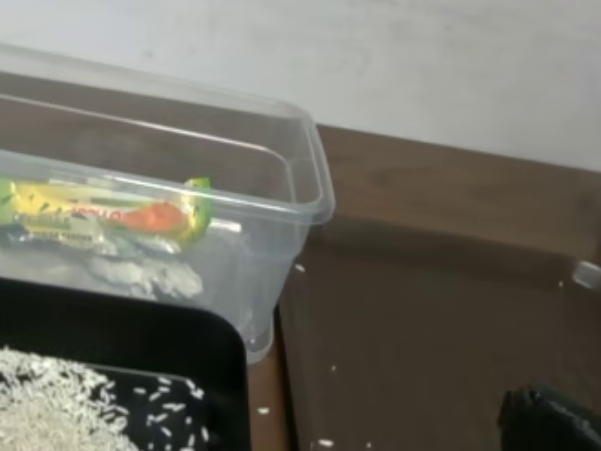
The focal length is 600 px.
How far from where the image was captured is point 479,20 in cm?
61.5

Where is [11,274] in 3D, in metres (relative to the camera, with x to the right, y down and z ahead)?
(-0.148, 0.025, 0.289)

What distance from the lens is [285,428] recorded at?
0.999 ft

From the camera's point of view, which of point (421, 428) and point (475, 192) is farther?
point (475, 192)

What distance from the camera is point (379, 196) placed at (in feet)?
1.792

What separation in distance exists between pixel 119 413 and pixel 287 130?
0.641 ft

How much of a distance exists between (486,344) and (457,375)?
0.045 metres

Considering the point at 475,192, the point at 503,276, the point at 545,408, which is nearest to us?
the point at 545,408

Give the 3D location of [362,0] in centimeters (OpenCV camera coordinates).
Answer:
(5.8, -21.8, 57.9)

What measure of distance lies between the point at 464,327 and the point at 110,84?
0.283m

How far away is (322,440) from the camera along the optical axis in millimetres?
302

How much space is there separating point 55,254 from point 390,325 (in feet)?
0.703

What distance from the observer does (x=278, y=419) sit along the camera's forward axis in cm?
30.7

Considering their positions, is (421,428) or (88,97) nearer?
(421,428)

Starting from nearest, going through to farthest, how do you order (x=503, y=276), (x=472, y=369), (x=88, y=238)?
(x=88, y=238) < (x=472, y=369) < (x=503, y=276)

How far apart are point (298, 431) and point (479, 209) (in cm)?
34.7

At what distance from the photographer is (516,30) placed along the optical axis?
0.629 meters

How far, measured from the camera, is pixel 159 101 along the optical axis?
37.0cm

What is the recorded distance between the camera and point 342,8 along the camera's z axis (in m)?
0.578

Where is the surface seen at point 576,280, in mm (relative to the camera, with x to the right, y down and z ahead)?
(219, 44, 507)

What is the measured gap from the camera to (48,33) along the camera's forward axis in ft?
1.747

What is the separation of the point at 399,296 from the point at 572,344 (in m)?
0.125
